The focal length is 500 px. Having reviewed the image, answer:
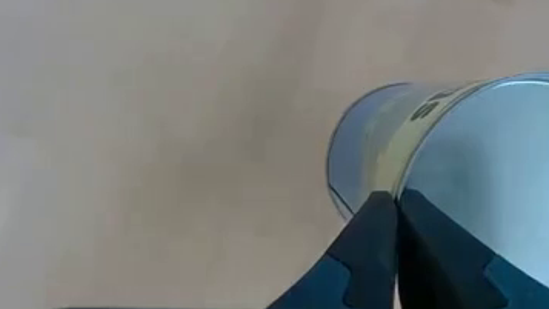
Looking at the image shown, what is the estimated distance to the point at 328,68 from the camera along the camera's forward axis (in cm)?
25.1

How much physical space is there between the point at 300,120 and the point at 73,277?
0.127 meters

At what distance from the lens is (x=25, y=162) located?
0.782 ft

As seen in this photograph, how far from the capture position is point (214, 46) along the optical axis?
9.62 inches

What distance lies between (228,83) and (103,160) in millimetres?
67

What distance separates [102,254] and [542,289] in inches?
8.54

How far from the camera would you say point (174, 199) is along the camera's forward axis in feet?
0.809

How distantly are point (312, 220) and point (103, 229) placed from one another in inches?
3.86

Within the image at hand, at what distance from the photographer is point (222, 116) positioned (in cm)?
24.7

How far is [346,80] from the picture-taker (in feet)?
0.829

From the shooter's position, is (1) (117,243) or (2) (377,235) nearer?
(2) (377,235)

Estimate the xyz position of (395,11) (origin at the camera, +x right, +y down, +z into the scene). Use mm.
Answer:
(64, -76, 253)

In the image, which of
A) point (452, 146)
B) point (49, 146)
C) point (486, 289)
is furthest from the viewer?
point (49, 146)

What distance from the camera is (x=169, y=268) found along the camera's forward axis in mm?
248

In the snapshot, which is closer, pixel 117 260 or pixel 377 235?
pixel 377 235

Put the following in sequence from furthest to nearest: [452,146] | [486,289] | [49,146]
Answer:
[49,146] → [452,146] → [486,289]

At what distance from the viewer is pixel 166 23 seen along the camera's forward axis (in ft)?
0.792

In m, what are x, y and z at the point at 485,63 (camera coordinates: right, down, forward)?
(0.117, -0.050, 0.261)

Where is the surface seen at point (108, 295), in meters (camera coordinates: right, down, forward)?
(-0.075, 0.065, 0.246)

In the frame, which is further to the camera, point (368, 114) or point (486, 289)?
point (368, 114)

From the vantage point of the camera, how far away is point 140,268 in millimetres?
247

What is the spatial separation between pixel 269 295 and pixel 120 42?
14.1 centimetres

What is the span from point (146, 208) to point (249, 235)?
5.0 cm
